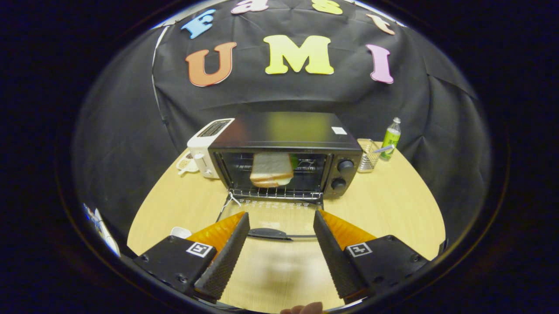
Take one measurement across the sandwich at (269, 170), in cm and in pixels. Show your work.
Physical size ≈ 9.2 cm
Edges: (251, 170), (292, 170)
Size in pixels = 292 - 251 = 41 px
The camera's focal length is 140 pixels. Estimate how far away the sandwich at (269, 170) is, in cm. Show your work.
Depth = focal length · physical size / size in pixels = 140 · 9.2 / 41 = 31.4 cm
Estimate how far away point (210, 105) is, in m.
0.634
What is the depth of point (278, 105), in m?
0.642
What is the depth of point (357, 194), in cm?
34.6
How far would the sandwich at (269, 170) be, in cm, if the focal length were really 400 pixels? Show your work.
Depth = focal length · physical size / size in pixels = 400 · 9.2 / 41 = 89.8 cm
